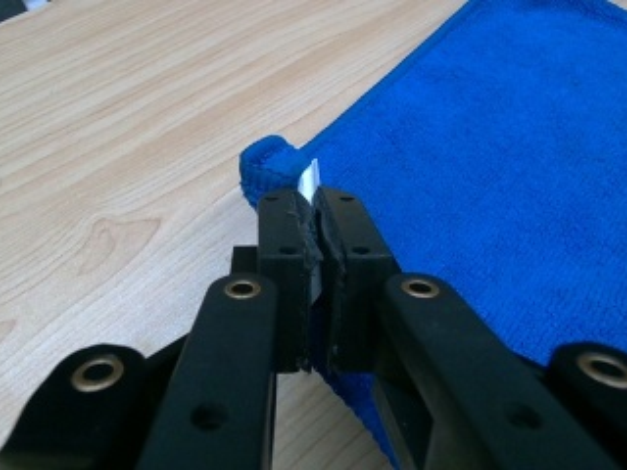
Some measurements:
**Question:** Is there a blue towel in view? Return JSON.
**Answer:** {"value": true}

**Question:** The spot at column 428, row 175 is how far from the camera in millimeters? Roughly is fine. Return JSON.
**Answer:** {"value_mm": 190}

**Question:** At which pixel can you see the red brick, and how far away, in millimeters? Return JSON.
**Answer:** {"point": null, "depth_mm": null}

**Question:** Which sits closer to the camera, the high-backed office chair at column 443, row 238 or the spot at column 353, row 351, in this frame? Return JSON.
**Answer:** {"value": null}

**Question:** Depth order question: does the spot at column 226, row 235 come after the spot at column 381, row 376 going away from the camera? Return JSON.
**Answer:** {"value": true}

